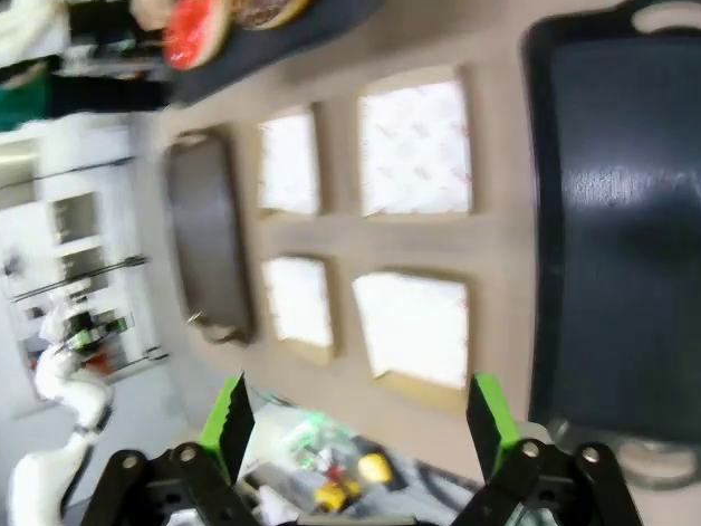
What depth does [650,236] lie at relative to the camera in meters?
0.26

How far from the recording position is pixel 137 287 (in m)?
3.64

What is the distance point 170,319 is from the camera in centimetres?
339.0

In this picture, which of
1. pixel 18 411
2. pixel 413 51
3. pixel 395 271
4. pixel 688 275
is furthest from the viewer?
pixel 18 411

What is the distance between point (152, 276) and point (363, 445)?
10.853 ft

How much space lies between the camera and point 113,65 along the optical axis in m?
2.12

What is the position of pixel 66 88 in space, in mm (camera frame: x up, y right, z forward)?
(1038, -1679, 1824)

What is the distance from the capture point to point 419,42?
0.37 metres

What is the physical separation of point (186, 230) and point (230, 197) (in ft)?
0.70

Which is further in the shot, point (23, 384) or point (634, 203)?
point (23, 384)

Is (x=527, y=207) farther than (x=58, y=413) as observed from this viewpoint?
No

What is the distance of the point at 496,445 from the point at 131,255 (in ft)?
13.47

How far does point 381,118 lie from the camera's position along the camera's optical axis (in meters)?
0.42

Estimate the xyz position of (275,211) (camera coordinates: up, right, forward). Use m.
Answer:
(0.076, -0.111, 0.585)

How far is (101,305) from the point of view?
3376 millimetres

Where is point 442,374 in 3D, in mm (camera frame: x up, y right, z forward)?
(-126, 104, 439)

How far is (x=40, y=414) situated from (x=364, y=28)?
4.15 meters

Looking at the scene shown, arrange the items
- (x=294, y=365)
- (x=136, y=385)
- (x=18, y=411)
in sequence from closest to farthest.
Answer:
(x=294, y=365)
(x=18, y=411)
(x=136, y=385)

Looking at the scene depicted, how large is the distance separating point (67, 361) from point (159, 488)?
2.706 ft

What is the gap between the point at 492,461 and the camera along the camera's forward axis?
97 mm

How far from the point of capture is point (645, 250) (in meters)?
0.26

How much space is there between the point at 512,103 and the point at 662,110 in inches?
5.27

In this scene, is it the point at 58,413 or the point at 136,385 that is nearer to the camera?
the point at 58,413
